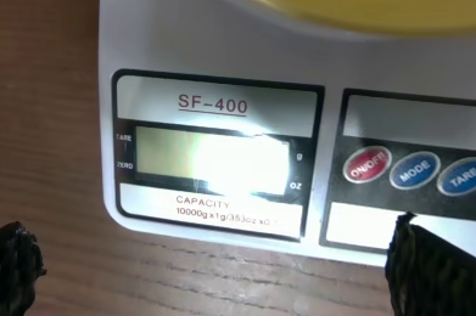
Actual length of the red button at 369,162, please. 0.016 metres
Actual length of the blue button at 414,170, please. 0.016 metres
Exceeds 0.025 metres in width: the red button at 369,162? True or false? False
